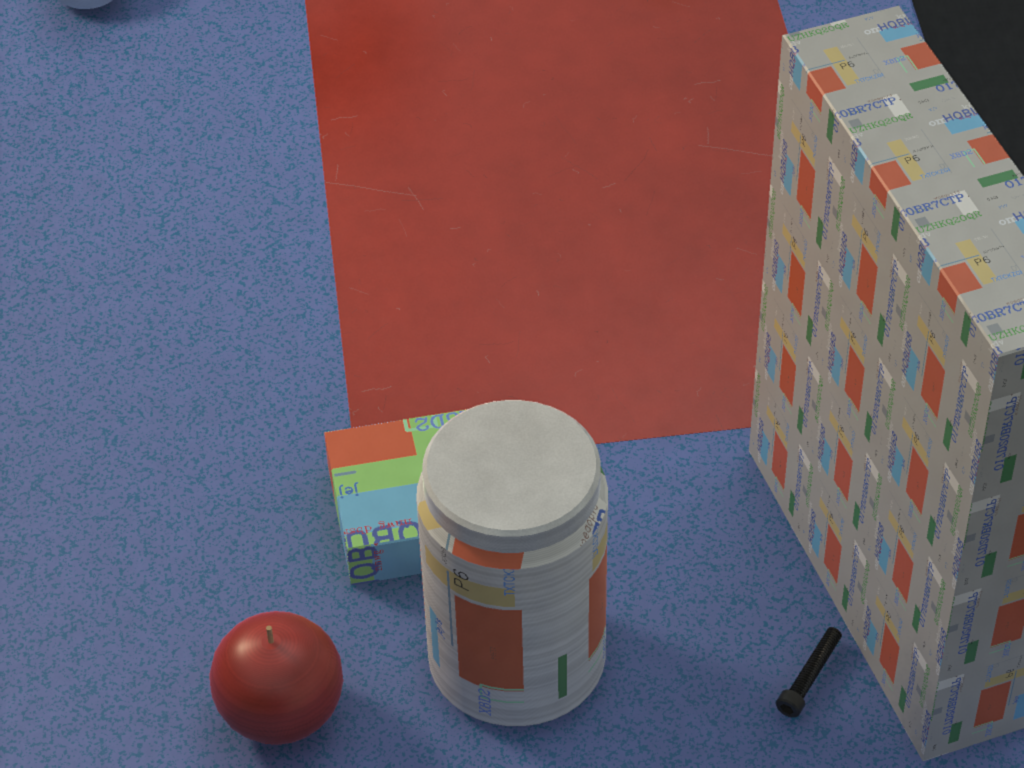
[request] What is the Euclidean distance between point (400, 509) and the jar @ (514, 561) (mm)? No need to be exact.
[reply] 155
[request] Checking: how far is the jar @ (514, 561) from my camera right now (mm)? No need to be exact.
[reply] 1051
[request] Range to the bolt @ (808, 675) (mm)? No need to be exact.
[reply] 1150
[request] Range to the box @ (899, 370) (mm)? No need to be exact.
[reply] 1026
